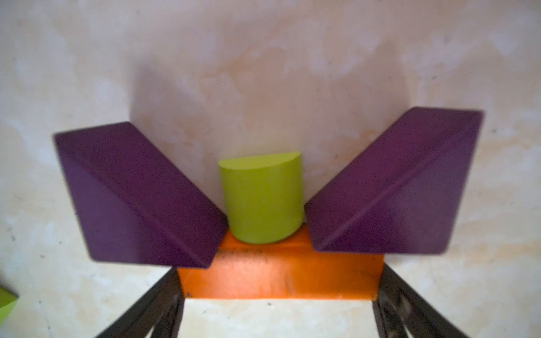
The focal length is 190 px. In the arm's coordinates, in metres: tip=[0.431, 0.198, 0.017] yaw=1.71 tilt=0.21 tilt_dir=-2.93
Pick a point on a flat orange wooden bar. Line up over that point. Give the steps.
Flat orange wooden bar: pixel (279, 275)
Spot straight below the gripper: (272, 275)
Offset right in the picture ≈ 0.004 m
Offset up in the picture ≈ 0.013 m
Picture right, in the arm's axes = (cos(yaw), sin(yaw)) = (cos(1.71), sin(1.71)) = (-0.139, 0.990)
Picture up, in the arm's axes = (-sin(yaw), cos(yaw)) = (-0.990, -0.139)
Move = offset right × picture right + offset up × picture up = 0.004 × (-0.139, 0.990) + 0.013 × (-0.990, -0.139) = (-0.013, 0.002) m
Goal = tip + move = (0.431, 0.198) + (-0.013, 0.002) = (0.418, 0.200) m
Length of the move = √((-0.013)² + 0.002²) = 0.013 m
Lined up before the move (within 0.02 m)? 0.013 < 0.02, so yes
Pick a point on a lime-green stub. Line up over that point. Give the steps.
Lime-green stub: pixel (262, 199)
Spot straight below the gripper: (272, 275)
Offset right in the picture ≈ -0.004 m
Offset up in the picture ≈ 0.045 m
Picture right, in the arm's axes = (cos(yaw), sin(yaw)) = (cos(1.71), sin(1.71)) = (-0.139, 0.990)
Picture up, in the arm's axes = (-sin(yaw), cos(yaw)) = (-0.990, -0.139)
Move = offset right × picture right + offset up × picture up = -0.004 × (-0.139, 0.990) + 0.045 × (-0.990, -0.139) = (-0.044, -0.010) m
Goal = tip + move = (0.431, 0.198) + (-0.044, -0.010) = (0.387, 0.188) m
Length of the move = √((-0.044)² + (-0.010)²) = 0.045 m
Lined up before the move (within 0.02 m)? 0.045 ≥ 0.02, so no
